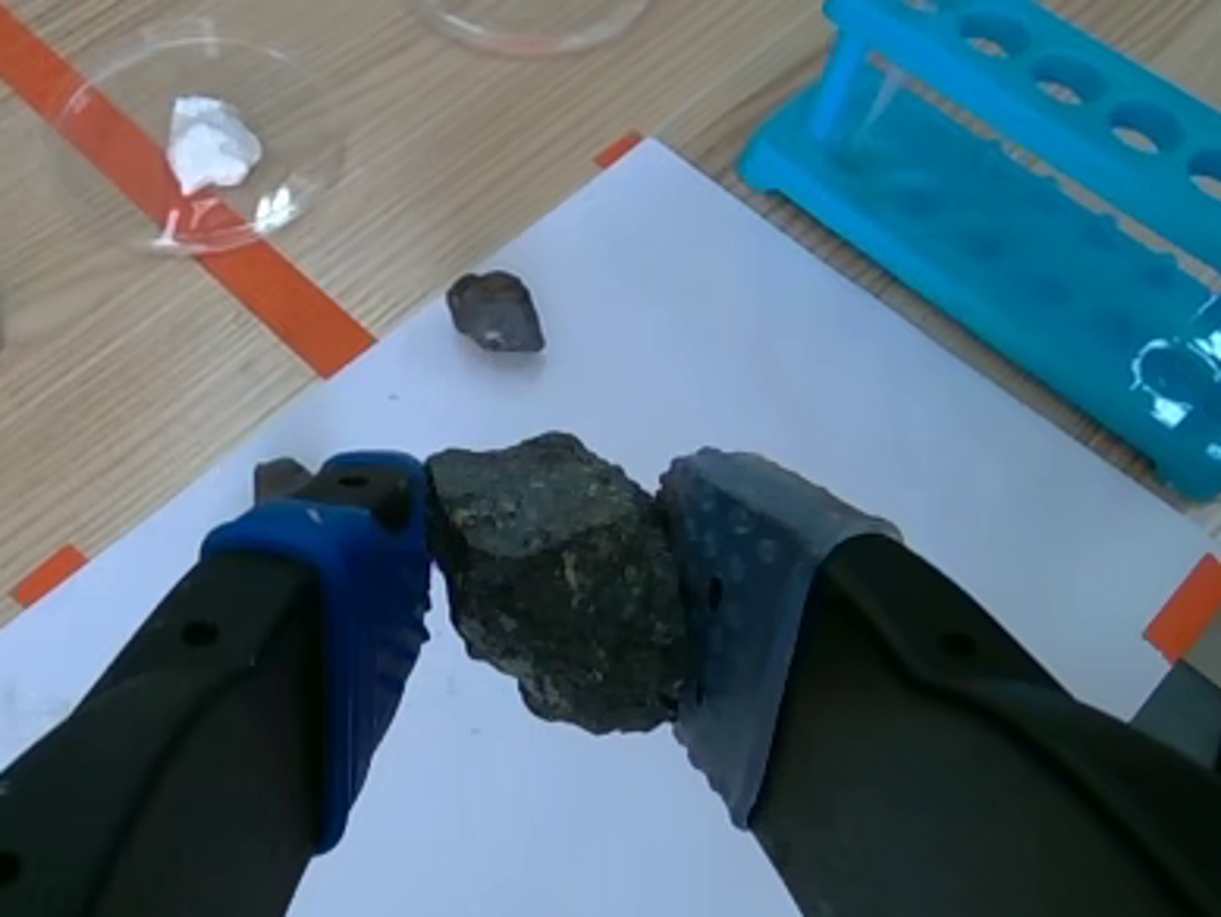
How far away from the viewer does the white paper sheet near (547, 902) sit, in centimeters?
27.9 cm.
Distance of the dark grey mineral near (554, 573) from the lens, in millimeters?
143 mm.
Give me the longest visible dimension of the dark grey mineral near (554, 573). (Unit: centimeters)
3.9 cm.
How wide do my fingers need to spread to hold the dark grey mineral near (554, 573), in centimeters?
2.7 cm.
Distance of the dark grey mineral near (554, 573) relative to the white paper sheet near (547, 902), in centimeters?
15.9 cm.
